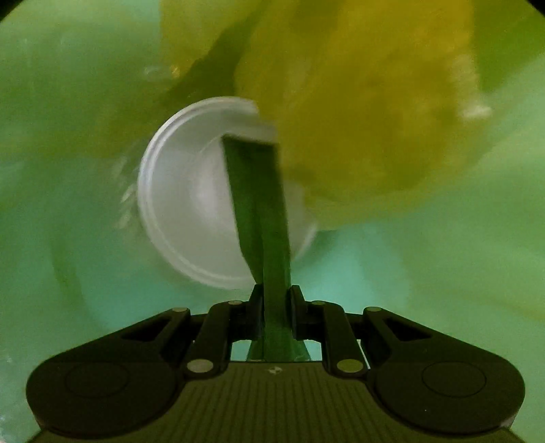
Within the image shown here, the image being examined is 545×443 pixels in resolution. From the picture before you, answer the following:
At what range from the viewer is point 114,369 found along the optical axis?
0.04 meters

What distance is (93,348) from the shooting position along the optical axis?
0.162 ft

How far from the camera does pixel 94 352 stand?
0.05m

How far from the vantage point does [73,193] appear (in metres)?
0.17
